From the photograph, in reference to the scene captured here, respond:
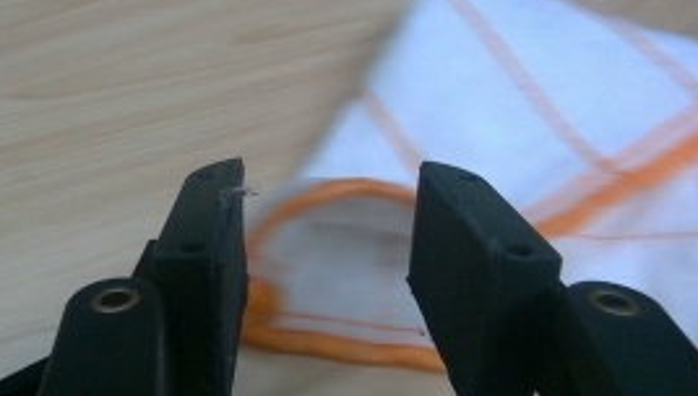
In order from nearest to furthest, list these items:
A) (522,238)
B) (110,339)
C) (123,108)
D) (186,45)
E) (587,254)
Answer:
(110,339)
(522,238)
(587,254)
(123,108)
(186,45)

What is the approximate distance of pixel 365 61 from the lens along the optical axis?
0.770ft

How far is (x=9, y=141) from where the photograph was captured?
0.628 ft

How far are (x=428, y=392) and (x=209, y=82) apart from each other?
138 mm

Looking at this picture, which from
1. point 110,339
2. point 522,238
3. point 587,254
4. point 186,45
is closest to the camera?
point 110,339

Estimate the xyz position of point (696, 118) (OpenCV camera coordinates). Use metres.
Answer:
(0.107, -0.025, 0.189)

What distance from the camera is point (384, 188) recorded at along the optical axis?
0.17 metres

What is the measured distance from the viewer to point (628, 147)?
183 millimetres

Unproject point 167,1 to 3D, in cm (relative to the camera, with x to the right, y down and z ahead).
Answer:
(-8.1, -8.8, 24.3)

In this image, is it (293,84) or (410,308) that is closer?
(410,308)

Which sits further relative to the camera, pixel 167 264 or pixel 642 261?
pixel 642 261

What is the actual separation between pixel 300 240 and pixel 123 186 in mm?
64

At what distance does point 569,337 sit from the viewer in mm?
72

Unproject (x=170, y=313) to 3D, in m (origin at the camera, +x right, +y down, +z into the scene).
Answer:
(-0.024, 0.016, 0.074)

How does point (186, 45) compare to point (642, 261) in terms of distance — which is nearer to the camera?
point (642, 261)

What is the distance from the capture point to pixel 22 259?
168 mm

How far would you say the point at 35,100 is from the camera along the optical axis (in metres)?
0.20

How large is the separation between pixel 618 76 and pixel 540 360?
0.465ft

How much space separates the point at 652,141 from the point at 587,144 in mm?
20

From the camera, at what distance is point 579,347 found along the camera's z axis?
69 millimetres

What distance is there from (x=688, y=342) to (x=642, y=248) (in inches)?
4.67

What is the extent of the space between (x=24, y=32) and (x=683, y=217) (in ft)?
0.82

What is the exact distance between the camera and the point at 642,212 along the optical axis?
0.583 feet
